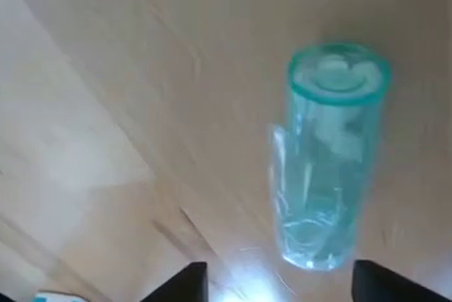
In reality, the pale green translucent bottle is 1.2 inches wide.
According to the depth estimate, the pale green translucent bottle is 4.3 inches from the camera.
